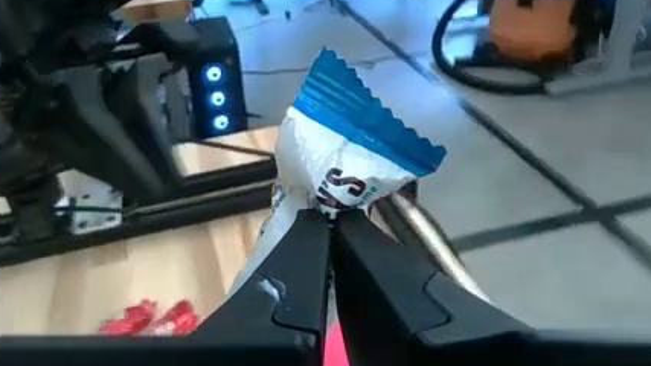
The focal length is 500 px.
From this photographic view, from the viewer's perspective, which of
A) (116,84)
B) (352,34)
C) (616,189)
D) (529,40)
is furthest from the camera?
(352,34)

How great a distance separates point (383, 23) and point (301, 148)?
12.820 feet

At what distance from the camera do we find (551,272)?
5.476 ft

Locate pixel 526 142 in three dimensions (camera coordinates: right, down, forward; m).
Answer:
(0.916, -0.189, 2.332)

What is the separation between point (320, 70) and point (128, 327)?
15.84 inches

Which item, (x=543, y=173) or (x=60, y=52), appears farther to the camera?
(x=543, y=173)

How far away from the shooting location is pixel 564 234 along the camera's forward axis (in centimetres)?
181.7

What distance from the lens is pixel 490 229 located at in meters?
1.849

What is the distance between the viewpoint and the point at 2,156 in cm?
43.3

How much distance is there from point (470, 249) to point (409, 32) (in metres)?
2.249

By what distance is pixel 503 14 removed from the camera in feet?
9.543

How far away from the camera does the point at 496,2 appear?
9.642 ft

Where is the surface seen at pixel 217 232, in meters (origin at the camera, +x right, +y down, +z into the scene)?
(-0.124, 0.056, 0.562)

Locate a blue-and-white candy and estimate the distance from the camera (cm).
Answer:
[339, 154], 10.1 cm

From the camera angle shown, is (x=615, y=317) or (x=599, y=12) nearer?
(x=615, y=317)

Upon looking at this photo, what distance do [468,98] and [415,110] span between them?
323 mm

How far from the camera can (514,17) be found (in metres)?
2.853

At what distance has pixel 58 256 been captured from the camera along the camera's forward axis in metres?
0.537
